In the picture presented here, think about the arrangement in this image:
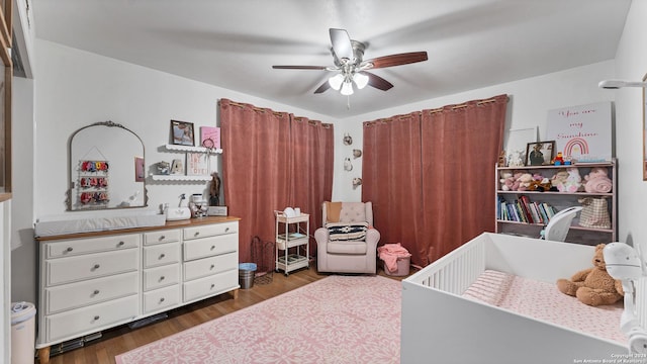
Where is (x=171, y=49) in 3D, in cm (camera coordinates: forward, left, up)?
(231, 129, 112)

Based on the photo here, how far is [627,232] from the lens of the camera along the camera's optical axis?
79.4 inches

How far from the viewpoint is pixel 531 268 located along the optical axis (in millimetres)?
2164

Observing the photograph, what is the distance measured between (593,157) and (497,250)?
1263 mm

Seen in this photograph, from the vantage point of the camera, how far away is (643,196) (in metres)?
1.46

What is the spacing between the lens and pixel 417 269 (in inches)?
146

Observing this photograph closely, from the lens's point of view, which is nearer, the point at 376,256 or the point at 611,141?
the point at 611,141

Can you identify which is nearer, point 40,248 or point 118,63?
point 40,248

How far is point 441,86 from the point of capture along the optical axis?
10.2 feet

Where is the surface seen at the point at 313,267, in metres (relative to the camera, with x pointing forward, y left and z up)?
(3.84, 0.13, -1.20)

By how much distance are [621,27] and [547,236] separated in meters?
1.58

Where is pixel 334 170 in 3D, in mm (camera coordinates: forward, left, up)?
(4578, -178, 195)

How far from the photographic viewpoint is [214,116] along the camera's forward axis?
3.22 m

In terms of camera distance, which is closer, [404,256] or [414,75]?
[414,75]

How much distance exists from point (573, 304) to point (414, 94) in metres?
2.57

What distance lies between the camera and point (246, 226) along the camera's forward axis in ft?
11.1

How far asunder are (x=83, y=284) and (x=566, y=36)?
13.2 ft

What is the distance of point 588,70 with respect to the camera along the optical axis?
8.45 ft

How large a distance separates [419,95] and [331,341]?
2.92 metres

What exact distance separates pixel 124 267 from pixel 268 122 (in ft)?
7.31

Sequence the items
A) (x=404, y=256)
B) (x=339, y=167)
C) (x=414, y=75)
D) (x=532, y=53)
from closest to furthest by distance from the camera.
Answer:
(x=532, y=53)
(x=414, y=75)
(x=404, y=256)
(x=339, y=167)

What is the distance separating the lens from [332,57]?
7.98 feet

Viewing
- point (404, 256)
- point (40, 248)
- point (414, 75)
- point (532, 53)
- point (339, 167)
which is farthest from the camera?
point (339, 167)
